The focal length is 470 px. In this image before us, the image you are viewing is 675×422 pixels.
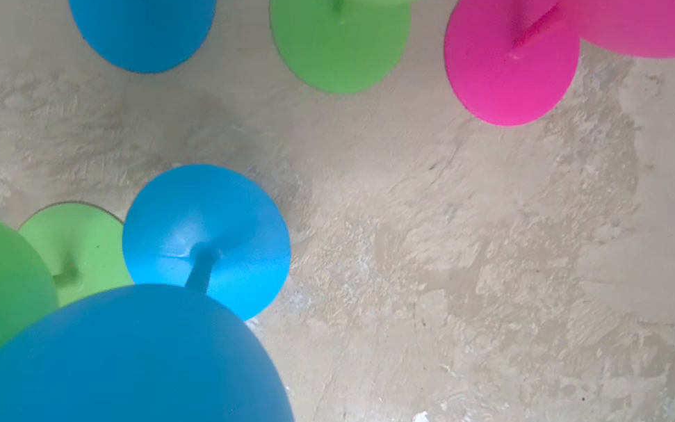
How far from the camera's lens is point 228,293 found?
0.687 ft

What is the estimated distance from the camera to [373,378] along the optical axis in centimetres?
26.9

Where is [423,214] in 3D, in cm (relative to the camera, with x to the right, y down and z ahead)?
(4.8, 0.4, 27.4)

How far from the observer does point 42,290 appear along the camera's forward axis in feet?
0.461

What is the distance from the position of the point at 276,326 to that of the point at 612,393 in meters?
0.210

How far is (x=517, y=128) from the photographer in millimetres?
281

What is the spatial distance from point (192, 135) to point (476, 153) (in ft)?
0.517

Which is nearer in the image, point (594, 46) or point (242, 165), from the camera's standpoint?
point (242, 165)

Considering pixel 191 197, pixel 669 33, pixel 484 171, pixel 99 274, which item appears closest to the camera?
pixel 669 33

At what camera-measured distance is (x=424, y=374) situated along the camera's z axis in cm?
27.3

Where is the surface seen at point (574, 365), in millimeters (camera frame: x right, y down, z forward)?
(142, 89, 285)

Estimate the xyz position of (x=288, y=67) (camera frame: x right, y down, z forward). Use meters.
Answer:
(-0.027, -0.070, 0.265)

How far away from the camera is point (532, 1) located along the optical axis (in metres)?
0.279

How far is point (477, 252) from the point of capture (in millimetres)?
278

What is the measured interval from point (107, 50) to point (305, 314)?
0.168 meters

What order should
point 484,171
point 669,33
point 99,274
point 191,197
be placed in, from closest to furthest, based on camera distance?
point 669,33, point 191,197, point 99,274, point 484,171

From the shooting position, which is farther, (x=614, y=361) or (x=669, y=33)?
(x=614, y=361)

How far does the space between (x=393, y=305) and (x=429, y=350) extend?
0.034 metres

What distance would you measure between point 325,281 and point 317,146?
0.232 ft

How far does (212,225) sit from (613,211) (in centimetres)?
23.1

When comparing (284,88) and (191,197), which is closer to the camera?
(191,197)

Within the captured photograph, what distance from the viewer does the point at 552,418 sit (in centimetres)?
28.4

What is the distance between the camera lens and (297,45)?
26.3 cm
